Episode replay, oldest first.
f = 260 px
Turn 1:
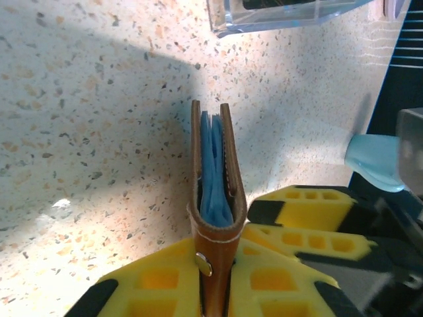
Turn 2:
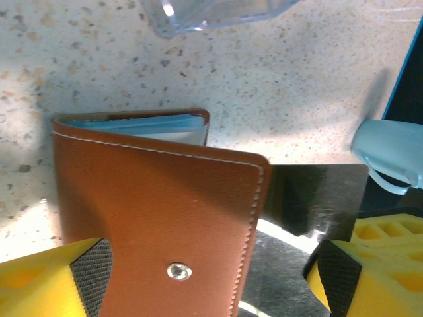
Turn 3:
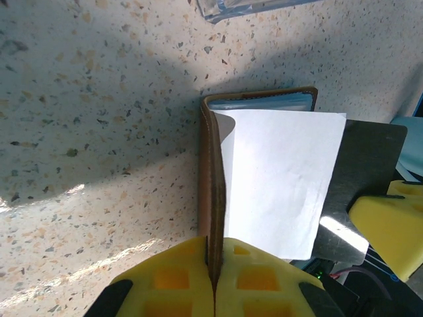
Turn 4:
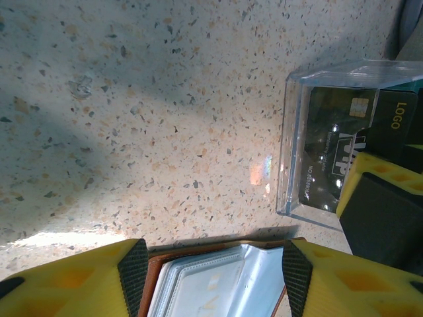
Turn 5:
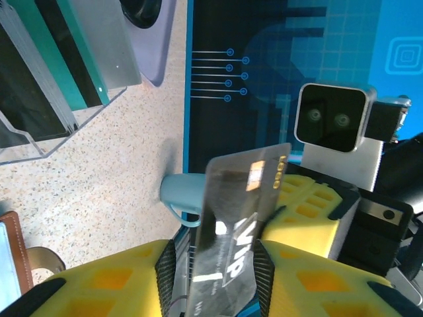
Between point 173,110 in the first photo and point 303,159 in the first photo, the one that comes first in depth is point 173,110 in the first photo.
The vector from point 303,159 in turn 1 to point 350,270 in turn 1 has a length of eight inches.
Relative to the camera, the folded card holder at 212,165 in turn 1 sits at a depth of three inches.
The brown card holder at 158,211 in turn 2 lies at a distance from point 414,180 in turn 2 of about fifteen inches.
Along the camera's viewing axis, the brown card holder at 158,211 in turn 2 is four inches out.
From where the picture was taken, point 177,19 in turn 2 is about four inches away.
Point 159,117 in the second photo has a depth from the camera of five inches.
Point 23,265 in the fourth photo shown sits four inches from the camera.
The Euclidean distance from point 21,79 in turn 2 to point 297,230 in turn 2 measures four inches.
